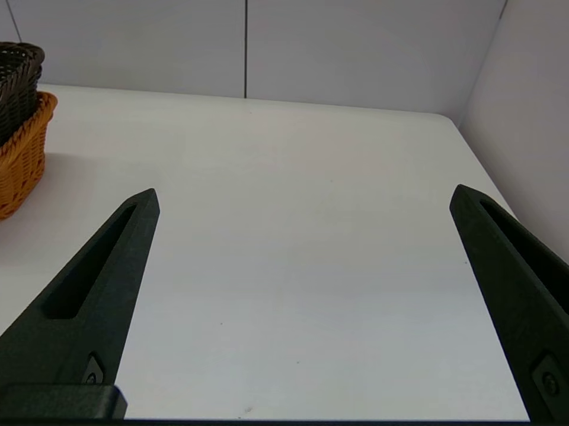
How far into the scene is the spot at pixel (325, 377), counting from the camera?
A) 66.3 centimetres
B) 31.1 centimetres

B

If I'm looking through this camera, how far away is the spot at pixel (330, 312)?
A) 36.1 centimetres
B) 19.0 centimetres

A

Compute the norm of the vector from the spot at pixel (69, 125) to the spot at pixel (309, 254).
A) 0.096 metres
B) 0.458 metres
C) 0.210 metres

B

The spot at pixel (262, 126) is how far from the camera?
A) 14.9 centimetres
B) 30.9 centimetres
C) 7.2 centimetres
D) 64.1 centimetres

D

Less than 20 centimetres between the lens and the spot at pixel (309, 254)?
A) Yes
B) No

B

